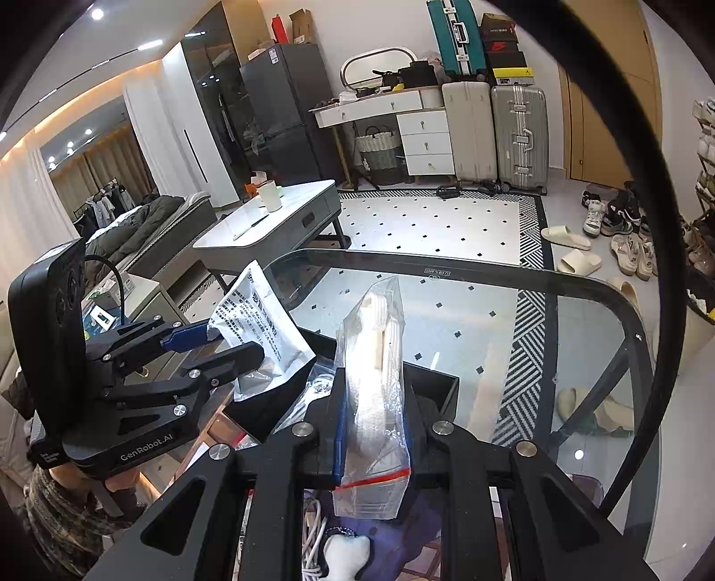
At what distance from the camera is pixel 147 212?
1.353m

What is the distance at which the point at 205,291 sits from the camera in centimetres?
148.5

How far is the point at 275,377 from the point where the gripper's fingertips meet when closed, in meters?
0.076

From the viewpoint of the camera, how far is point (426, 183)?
181.3 cm

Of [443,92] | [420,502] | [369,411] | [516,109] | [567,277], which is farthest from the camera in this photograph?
[443,92]

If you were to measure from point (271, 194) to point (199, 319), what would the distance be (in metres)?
0.776

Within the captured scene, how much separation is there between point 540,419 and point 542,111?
5.172ft

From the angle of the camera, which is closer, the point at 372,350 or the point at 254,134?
the point at 372,350

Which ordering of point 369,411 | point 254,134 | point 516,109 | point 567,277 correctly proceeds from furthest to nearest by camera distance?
point 254,134
point 516,109
point 567,277
point 369,411

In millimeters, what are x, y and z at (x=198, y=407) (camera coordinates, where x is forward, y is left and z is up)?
(114, 89, -50)

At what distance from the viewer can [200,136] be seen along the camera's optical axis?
2.170m

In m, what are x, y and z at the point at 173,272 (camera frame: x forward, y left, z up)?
(1.449, 1.292, 0.243)

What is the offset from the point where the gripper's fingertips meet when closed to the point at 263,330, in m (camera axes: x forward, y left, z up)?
(0.044, 0.073, 0.023)

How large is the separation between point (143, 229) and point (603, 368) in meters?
2.353

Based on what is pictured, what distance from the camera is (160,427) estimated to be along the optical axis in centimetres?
8.9

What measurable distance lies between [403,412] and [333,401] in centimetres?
2.6

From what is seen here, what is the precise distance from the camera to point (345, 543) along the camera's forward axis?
158 mm

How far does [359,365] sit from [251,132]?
2.810 metres

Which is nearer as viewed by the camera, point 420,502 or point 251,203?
point 420,502

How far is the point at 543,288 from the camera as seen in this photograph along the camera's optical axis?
0.359m

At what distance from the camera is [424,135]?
1.516m

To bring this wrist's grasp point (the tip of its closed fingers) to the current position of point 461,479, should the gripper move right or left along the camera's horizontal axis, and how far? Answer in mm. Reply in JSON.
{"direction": "right", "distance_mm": 22}

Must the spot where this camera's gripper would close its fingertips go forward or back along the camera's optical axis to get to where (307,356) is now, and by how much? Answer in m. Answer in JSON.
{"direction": "forward", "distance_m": 0.029}

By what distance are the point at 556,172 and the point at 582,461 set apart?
2081 millimetres

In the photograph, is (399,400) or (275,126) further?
(275,126)

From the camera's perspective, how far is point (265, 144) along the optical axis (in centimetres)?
204.9

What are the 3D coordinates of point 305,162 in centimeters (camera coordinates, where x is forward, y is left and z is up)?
(199.2, 53.7, 121.8)
